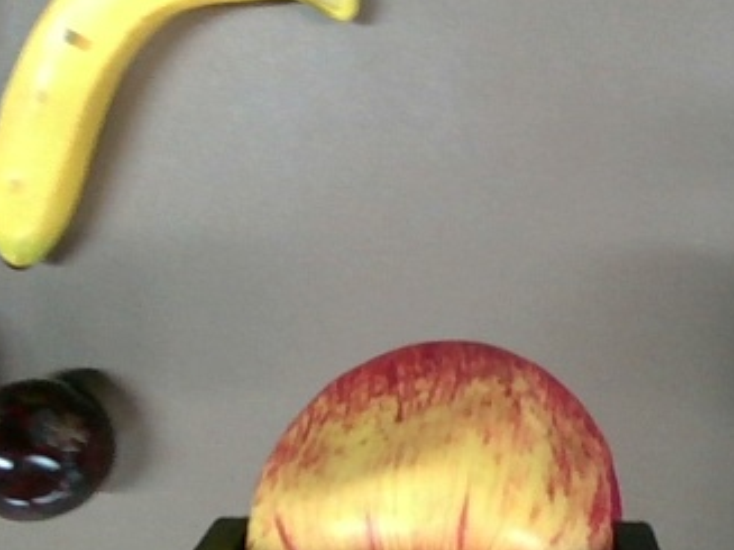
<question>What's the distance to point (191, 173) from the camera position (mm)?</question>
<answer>about 397 millimetres</answer>
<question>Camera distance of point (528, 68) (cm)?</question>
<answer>about 35.9 centimetres</answer>
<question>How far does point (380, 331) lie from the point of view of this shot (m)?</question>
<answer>about 0.394 metres</answer>
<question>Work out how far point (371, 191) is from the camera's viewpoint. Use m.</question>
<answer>about 0.382 metres</answer>
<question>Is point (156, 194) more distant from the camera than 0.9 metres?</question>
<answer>no</answer>
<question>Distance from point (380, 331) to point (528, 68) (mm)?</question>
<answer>about 132 millimetres</answer>
